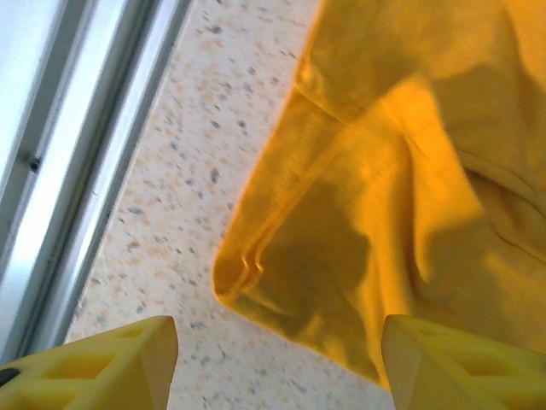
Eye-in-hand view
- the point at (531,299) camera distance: 16.6 centimeters
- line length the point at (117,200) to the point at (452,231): 13.3 centimeters
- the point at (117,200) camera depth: 12.8 centimeters
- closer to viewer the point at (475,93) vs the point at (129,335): The point at (129,335)
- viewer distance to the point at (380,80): 13.2 centimeters
